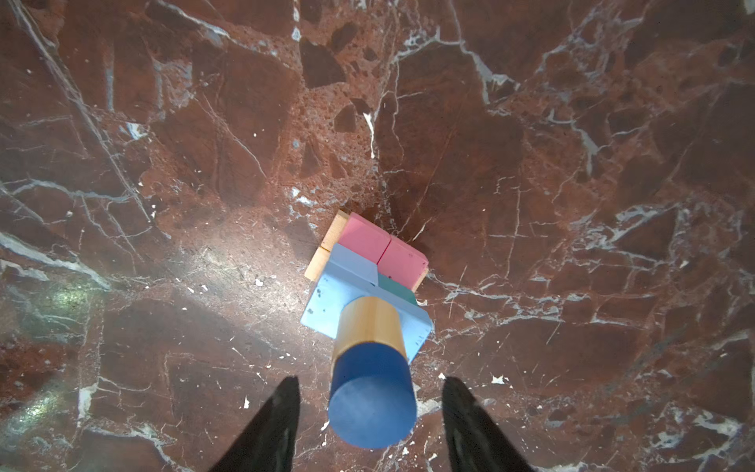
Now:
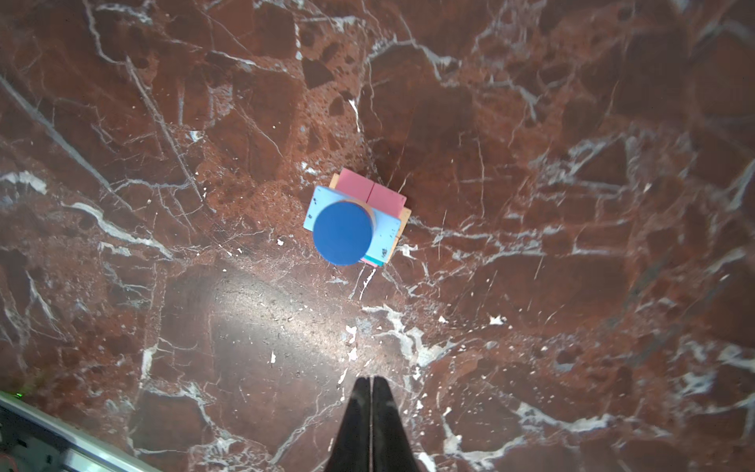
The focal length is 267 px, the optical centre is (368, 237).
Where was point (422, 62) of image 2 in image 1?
[469, 76]
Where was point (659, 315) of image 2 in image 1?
[655, 384]
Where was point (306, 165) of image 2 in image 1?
[297, 193]
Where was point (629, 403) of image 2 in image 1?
[604, 454]
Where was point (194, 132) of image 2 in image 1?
[133, 125]
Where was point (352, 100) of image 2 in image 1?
[367, 114]
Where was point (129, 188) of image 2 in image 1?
[35, 192]
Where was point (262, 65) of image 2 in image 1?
[239, 39]
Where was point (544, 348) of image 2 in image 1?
[539, 407]
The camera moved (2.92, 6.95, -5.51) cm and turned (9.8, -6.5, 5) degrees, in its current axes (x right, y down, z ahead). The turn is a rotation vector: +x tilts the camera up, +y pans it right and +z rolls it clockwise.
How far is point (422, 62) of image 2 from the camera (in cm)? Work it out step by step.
Same point in image 1: (469, 76)
Lens distortion: small, but non-square pixels can throw off triangulation
Depth ≈ 23.0 cm
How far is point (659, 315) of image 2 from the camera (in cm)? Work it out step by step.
Same point in image 1: (655, 384)
Lens distortion: small, but non-square pixels can throw off triangulation
Depth ≈ 24.0 cm
